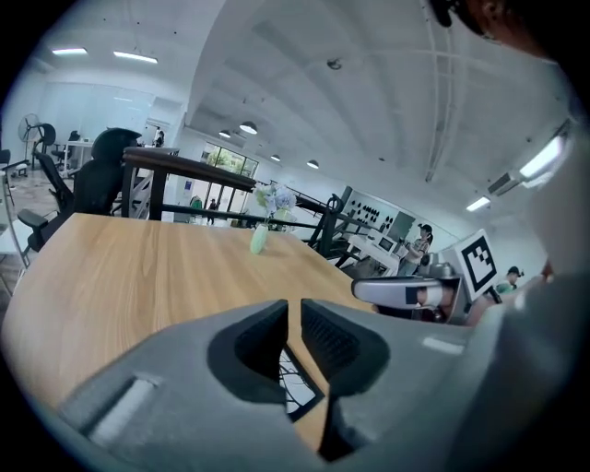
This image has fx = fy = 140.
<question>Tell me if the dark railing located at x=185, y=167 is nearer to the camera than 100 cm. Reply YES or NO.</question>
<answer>YES</answer>
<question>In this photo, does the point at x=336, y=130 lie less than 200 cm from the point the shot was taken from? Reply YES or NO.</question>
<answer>NO</answer>
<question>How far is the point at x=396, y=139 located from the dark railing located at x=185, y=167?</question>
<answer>~483 cm</answer>
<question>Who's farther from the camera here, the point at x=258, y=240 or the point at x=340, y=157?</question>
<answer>the point at x=340, y=157</answer>
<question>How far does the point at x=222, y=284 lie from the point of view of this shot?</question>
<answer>~35 cm</answer>
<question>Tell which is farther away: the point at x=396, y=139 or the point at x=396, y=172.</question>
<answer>the point at x=396, y=172</answer>
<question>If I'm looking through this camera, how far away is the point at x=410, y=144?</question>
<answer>~280 cm</answer>
